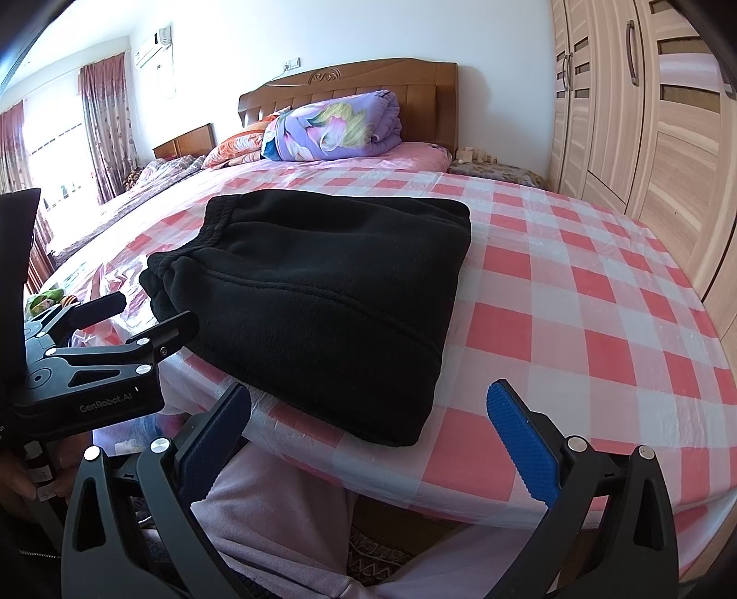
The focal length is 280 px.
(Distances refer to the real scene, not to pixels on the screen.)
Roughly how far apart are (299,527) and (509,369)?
23.8cm

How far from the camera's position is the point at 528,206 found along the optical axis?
42.3 centimetres

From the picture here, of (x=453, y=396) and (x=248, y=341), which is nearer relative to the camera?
(x=248, y=341)

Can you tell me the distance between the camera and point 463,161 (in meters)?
1.493

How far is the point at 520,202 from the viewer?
0.436 metres

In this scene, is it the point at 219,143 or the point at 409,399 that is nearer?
the point at 409,399

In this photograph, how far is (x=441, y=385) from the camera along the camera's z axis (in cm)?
19.2

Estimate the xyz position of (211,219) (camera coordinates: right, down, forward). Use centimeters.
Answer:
(-19.4, -10.7, 29.7)

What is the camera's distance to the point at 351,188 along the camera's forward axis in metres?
0.522

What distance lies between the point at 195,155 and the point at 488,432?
353.3cm

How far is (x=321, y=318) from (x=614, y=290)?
331 mm

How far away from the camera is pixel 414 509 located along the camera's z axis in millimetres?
155

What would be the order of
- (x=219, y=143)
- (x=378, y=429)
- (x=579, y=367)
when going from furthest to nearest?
(x=219, y=143) > (x=579, y=367) > (x=378, y=429)

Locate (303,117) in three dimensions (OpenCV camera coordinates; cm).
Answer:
(-33.9, -96.1, 119.0)

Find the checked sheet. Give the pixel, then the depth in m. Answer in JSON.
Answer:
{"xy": [576, 295], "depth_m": 0.247}

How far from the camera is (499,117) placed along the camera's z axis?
1.331m

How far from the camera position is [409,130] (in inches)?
58.46

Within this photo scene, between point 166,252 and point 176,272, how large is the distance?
0.054 meters
